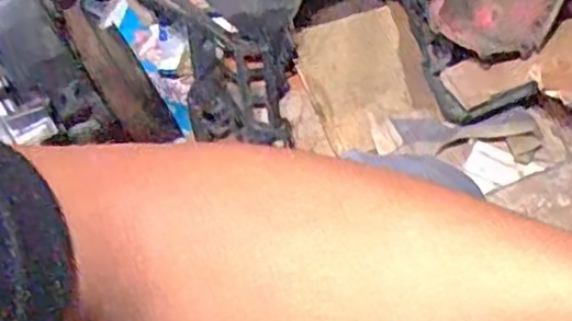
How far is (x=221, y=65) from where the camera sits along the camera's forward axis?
0.943 meters

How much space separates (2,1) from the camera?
67.6cm

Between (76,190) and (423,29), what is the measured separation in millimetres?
733

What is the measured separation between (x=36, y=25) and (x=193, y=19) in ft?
0.906

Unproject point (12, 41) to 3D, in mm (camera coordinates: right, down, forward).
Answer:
(-246, -110, 688)

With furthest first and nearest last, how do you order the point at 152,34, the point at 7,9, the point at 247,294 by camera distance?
the point at 152,34
the point at 7,9
the point at 247,294

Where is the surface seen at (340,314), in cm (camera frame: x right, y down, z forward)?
(1.9, 5.2, 24.9)

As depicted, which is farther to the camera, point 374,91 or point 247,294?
point 374,91

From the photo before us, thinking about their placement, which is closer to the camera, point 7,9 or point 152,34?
point 7,9

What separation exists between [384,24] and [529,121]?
0.219 metres

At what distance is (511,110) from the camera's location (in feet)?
2.876

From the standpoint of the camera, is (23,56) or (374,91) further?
(374,91)

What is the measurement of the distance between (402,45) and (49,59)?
16.76 inches

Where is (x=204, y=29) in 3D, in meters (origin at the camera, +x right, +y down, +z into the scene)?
(-0.102, -0.169, 0.936)

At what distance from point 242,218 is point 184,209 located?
0.068 feet

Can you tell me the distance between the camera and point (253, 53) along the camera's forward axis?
93.4cm

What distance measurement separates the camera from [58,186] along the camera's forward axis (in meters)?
0.273

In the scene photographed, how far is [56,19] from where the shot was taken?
2.340ft

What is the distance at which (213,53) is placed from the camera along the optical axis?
0.943 metres

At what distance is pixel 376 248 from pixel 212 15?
0.776 metres

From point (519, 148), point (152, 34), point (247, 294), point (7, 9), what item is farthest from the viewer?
point (152, 34)

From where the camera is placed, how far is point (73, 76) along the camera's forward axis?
2.360ft

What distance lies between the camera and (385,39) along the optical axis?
0.908 meters
